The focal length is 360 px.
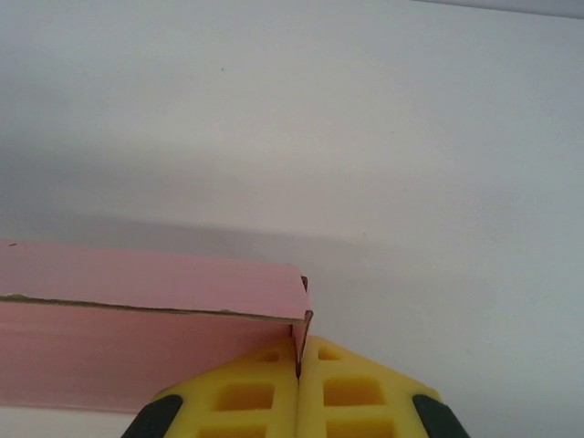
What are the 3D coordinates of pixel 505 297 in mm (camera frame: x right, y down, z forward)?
(124, 46, 208)

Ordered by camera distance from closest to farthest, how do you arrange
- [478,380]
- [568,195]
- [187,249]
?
[478,380] < [187,249] < [568,195]

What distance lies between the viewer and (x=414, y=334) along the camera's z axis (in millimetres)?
193

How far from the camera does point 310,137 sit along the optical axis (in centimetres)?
27.5

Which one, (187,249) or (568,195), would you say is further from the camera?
(568,195)

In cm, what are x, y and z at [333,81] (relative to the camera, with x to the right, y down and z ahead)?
(3.5, -12.1, 31.5)

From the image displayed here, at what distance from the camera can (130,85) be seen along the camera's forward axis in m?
0.299

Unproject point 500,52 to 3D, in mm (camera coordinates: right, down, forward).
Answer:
(207, -167, 354)

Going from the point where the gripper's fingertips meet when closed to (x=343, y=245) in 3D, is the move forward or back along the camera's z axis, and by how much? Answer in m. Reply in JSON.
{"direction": "forward", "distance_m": 0.129}

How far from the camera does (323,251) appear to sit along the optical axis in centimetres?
22.0

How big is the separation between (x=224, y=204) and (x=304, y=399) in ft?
0.596

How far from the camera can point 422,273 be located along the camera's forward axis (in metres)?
0.214

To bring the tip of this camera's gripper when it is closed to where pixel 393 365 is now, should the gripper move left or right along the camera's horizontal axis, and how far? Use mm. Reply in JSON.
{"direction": "right", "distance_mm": 51}

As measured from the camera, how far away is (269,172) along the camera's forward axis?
253mm

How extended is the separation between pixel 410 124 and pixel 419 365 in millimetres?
187

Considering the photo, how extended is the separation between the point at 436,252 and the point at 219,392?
0.186 meters

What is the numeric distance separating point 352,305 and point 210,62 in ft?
0.822

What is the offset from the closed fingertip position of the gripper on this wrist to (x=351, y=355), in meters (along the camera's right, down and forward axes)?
(0.012, -0.005, -0.013)

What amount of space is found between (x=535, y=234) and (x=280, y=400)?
236mm

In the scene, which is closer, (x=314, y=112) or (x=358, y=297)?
(x=358, y=297)

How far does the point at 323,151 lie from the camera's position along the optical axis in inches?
10.53

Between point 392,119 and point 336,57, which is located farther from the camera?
point 336,57

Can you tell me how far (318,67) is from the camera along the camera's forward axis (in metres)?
0.325

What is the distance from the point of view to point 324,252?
22.0cm

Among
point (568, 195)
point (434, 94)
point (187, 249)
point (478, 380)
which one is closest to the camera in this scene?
point (478, 380)

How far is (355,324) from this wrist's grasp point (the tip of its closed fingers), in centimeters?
10.9

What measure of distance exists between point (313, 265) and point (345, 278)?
20 mm
